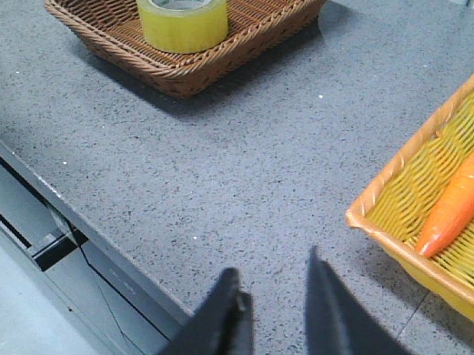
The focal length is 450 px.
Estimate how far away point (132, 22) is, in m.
0.613
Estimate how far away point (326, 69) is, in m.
0.569
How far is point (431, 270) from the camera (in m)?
0.293
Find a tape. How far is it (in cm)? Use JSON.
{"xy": [163, 0], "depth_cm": 57.9}
